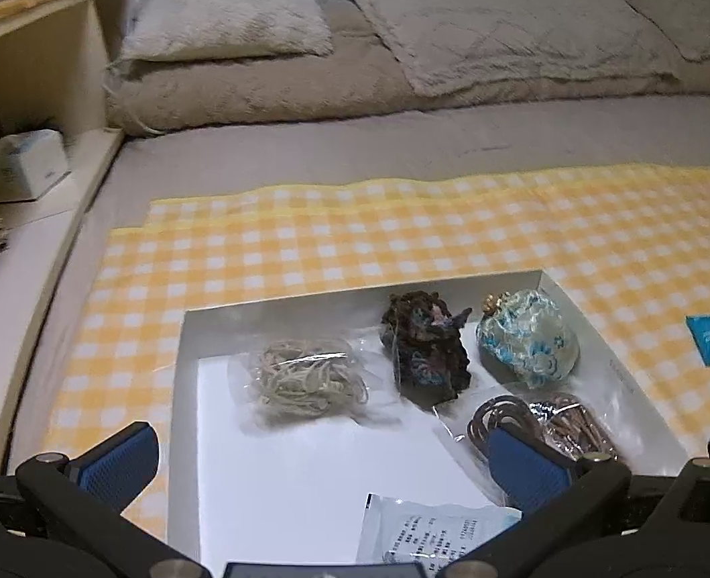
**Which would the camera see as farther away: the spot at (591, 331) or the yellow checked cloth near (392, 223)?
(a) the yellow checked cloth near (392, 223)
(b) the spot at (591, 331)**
a

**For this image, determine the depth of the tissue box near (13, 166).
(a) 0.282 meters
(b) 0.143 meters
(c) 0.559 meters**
c

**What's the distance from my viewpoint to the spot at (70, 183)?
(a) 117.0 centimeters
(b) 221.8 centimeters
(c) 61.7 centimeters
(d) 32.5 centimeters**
c

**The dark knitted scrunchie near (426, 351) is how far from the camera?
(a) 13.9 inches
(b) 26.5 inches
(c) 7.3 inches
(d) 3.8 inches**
a

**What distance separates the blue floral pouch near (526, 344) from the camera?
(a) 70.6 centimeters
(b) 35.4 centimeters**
b

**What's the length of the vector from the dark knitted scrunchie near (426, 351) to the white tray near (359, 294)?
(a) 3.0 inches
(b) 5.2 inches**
a

